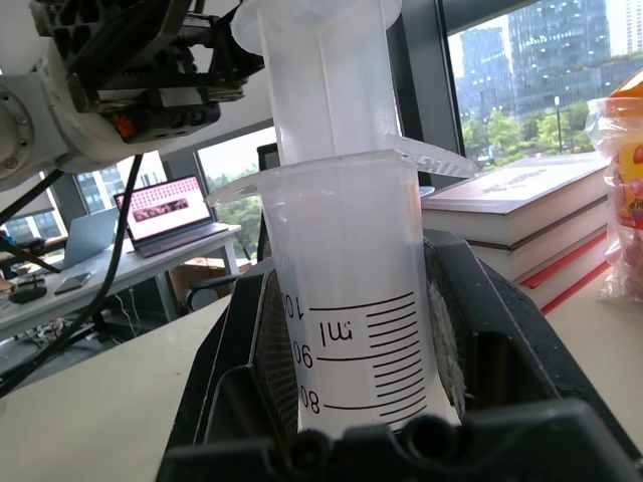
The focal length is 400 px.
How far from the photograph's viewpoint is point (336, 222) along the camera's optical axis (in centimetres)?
7.7

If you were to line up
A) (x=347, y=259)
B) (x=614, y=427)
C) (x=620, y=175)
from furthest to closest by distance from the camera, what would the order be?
(x=620, y=175), (x=347, y=259), (x=614, y=427)

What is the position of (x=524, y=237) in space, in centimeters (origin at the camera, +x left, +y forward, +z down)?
(-20.3, 38.5, -0.3)

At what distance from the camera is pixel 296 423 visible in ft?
0.25

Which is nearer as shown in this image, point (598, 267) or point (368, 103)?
point (368, 103)

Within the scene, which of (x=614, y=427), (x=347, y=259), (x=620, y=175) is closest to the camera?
(x=614, y=427)

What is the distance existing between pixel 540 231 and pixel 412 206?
0.37 meters

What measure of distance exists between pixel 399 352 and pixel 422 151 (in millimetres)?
41

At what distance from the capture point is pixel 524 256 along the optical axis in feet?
1.26

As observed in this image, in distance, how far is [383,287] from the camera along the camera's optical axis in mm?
78

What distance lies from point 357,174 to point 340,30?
30 mm

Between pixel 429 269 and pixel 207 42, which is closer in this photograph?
pixel 429 269

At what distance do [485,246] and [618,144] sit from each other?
14.0 centimetres

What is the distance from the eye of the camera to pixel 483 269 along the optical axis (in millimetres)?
74

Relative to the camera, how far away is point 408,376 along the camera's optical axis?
8.2 centimetres

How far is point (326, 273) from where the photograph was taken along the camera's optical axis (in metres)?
0.08

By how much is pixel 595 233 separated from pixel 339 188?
1.555 feet

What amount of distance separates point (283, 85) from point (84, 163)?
18.6 cm

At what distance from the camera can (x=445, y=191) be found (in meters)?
0.52

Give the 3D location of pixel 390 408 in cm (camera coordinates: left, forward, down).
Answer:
(-1.5, 8.2, 3.5)

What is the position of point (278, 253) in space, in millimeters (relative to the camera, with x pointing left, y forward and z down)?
(8, 85, 3)

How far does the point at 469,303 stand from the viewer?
2.55 inches
